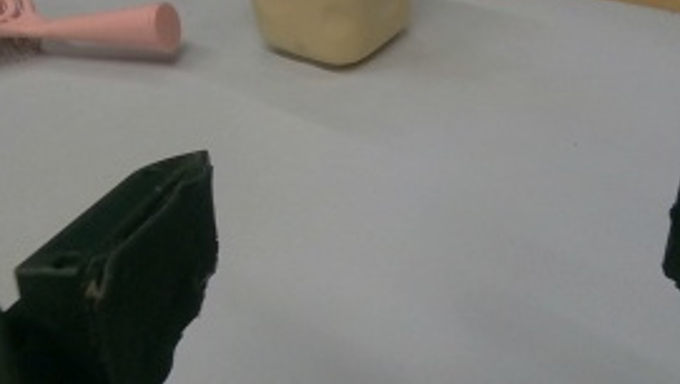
Prompt: Depth reading at the surface at (196, 277)?
1) 5.2 cm
2) 8.8 cm
Response: 2) 8.8 cm

Prompt: The surface at (242, 11) vs the surface at (224, 119): how much deeper into the scene is the first?
1) 2.6 cm
2) 1.3 cm
3) 10.4 cm
4) 5.3 cm
Response: 3) 10.4 cm

Prompt: Need depth of the surface at (563, 217) from the camera.
1) 22.7 cm
2) 9.2 cm
3) 14.4 cm
Response: 1) 22.7 cm

Prompt: How far is the surface at (671, 8) from where the picture was taken?
1) 40.0 cm
2) 56.6 cm
Response: 1) 40.0 cm

Prompt: Depth to the surface at (508, 109), please.
1) 2.9 cm
2) 6.2 cm
3) 28.8 cm
4) 13.3 cm
Response: 3) 28.8 cm

